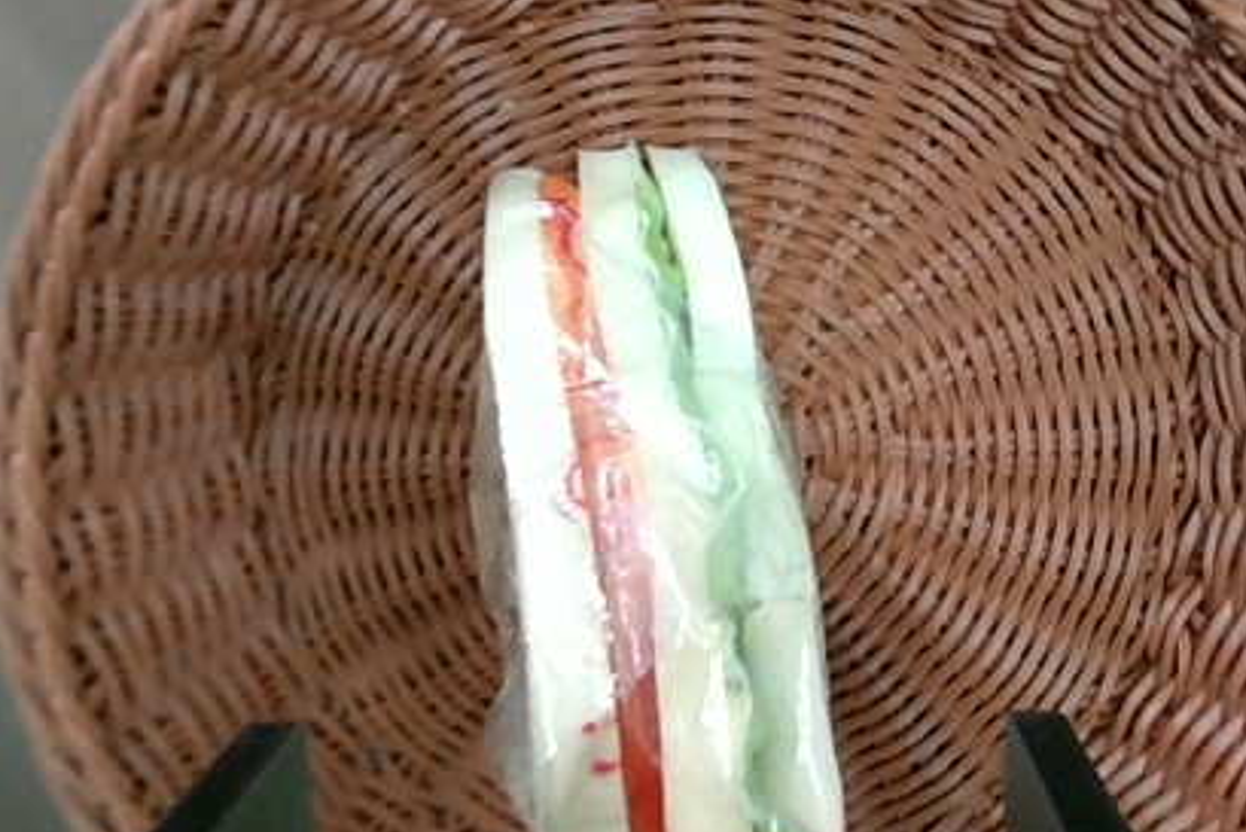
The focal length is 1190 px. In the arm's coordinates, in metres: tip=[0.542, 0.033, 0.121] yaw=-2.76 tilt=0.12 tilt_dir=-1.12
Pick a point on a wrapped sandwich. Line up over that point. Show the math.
Wrapped sandwich: at (647, 571)
Going straight down, the gripper lands at: (657, 643)
Offset right in the image ≈ -0.002 m
Offset up in the image ≈ 0.008 m
Image right, in the arm's axes = (cos(yaw), sin(yaw)) = (cos(-2.76), sin(-2.76)) = (-0.928, -0.372)
Image up, in the arm's axes = (-sin(yaw), cos(yaw)) = (0.372, -0.928)
Move = offset right · image right + offset up · image up = -0.002 · (-0.928, -0.372) + 0.008 · (0.372, -0.928) = (0.005, -0.007) m
Goal = tip + move = (0.542, 0.033) + (0.005, -0.007) = (0.547, 0.026) m
Length of the move = √(0.005² + (-0.007)²) = 0.009 m
Already lined up (within 0.02 m)? 0.009 < 0.02, so yes
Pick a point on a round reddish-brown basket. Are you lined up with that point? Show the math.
Round reddish-brown basket: at (1122, 284)
Going straight down, the gripper lands at: (657, 643)
Offset right in the image ≈ 0.101 m
Offset up in the image ≈ 0.049 m
Image right, in the arm's axes = (cos(yaw), sin(yaw)) = (cos(-2.76), sin(-2.76)) = (-0.928, -0.372)
Image up, in the arm's axes = (-sin(yaw), cos(yaw)) = (0.372, -0.928)
Move = offset right · image right + offset up · image up = 0.101 · (-0.928, -0.372) + 0.049 · (0.372, -0.928) = (-0.076, -0.083) m
Goal = tip + move = (0.542, 0.033) + (-0.076, -0.083) = (0.466, -0.050) m
Length of the move = √((-0.076)² + (-0.083)²) = 0.113 m
Lined up (within 0.02 m)? 0.113 ≥ 0.02, so no
